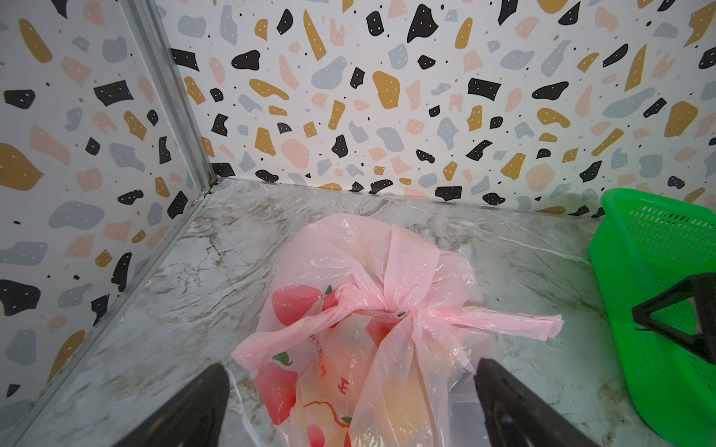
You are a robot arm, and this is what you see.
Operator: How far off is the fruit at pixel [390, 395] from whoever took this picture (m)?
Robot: Estimated at 0.209 meters.
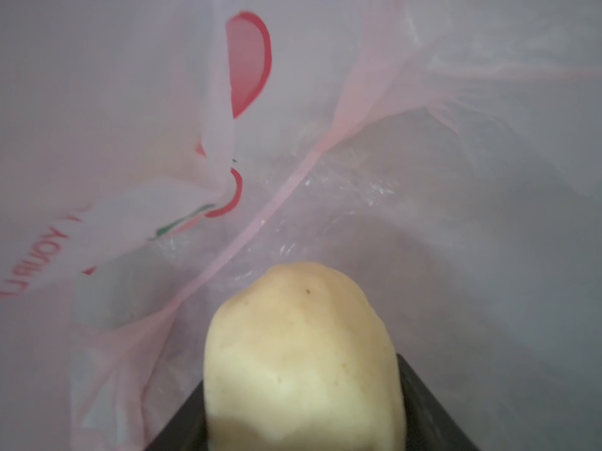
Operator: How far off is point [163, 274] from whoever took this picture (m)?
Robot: Estimated at 0.224 meters.
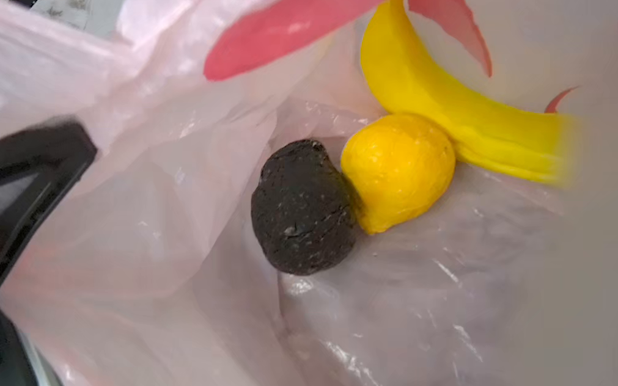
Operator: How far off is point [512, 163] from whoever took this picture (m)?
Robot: Estimated at 0.249 meters.
